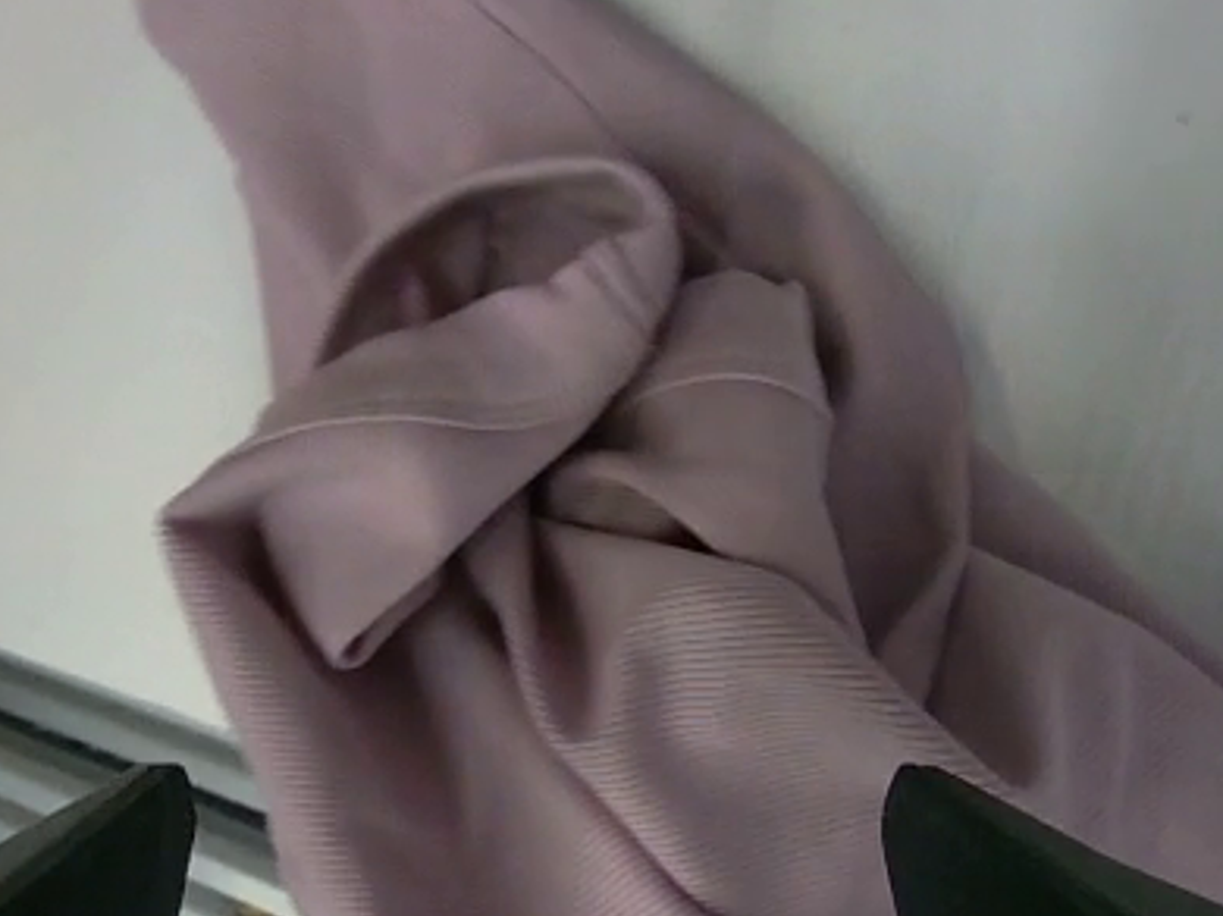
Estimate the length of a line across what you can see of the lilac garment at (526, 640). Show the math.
Physical span ~ 15.8 cm
Endpoints: (287, 880), (902, 266)
Span in the image = sqrt((902 - 287)**2 + (880 - 266)**2) = 869 px
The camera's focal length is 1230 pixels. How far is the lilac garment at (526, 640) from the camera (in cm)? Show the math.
Distance = focal length * physical span / span in the image = 1230 * 15.8 / 869 = 22.4 cm
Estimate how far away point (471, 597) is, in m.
0.24
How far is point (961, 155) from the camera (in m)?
0.22
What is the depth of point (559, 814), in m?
0.21
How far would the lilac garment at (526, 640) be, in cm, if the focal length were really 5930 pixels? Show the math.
Distance = focal length * physical span / span in the image = 5930 * 15.8 / 869 = 107.8 cm
